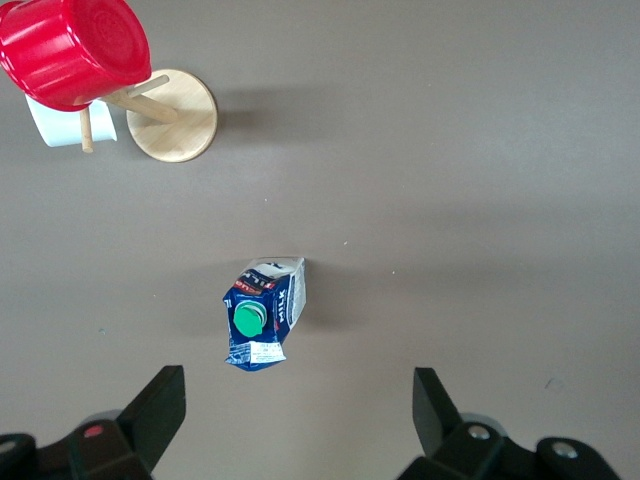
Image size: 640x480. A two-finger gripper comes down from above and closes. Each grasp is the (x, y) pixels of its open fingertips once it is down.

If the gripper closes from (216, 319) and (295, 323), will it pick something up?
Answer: Yes

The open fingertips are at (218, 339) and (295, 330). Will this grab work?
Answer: Yes

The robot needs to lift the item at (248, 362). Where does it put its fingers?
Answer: [[214, 320], [296, 324]]

